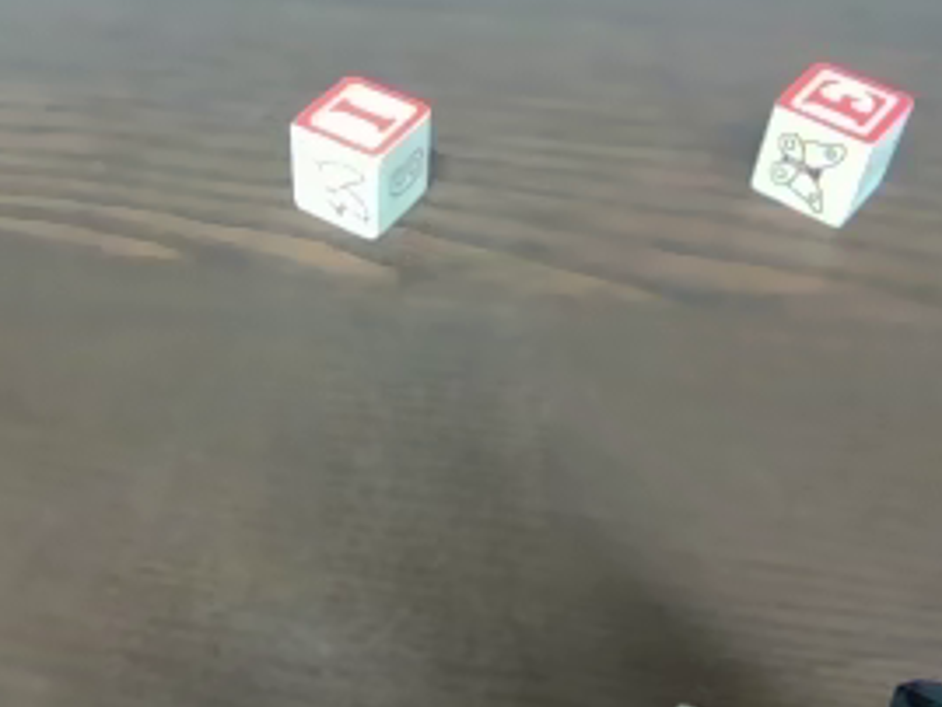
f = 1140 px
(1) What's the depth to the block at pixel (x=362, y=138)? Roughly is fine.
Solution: 12 inches
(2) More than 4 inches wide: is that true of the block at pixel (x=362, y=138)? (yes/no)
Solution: no
